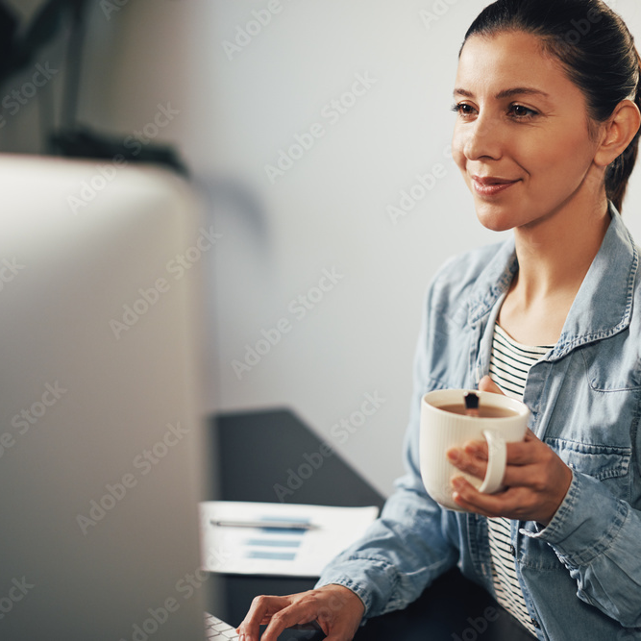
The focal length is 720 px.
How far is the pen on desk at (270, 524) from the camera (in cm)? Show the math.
Opposite edges: (210, 521), (318, 527)
Actual size ≈ 17.1 cm
Size in the image = √((318 - 210)² + (527 - 521)²) = 108 px
Distance = focal length × actual size / size in the image = 720 × 17.1 / 108 = 114.0 cm
